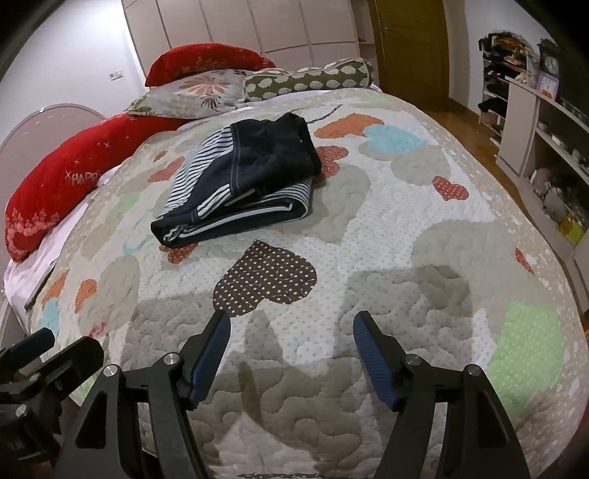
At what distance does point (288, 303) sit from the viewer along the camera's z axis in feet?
0.49

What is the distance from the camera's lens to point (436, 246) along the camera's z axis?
0.500ft

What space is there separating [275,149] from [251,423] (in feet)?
0.74

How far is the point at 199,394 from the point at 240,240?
153 mm

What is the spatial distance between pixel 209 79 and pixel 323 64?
4.814 feet

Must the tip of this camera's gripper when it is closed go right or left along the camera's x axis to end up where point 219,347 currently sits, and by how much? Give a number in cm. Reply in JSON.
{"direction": "left", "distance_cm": 3.5}

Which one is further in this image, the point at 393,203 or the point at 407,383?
the point at 393,203

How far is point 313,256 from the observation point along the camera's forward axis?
17.1 cm

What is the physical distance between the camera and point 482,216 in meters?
0.16

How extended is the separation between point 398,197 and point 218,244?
0.583ft

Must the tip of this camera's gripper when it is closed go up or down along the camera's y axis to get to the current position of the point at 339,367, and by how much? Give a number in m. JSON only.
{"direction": "down", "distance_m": 0.028}

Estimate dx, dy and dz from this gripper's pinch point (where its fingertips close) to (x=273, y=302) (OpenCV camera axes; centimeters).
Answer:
(-1.3, -0.3, 2.2)

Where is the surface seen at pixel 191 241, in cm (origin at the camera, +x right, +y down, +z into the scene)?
(-10.0, -1.2, 21.3)

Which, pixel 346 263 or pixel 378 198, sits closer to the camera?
pixel 346 263

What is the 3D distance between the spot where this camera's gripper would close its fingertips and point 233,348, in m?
0.04

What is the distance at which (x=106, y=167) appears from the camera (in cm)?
54.6

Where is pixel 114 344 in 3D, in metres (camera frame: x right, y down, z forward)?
(-0.167, 0.086, 0.152)

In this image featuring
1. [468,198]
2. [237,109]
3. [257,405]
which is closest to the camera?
[257,405]

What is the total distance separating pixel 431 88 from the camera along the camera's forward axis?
1.76 meters

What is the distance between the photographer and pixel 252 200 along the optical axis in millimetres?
198

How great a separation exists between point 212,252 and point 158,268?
6.5 centimetres

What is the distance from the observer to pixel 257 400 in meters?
0.11

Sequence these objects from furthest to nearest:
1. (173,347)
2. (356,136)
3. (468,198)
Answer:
(356,136)
(468,198)
(173,347)

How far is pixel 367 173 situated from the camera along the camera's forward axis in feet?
0.74

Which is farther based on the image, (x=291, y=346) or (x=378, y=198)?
(x=378, y=198)

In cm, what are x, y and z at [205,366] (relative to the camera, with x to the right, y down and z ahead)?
(-3.3, 4.4, 7.6)
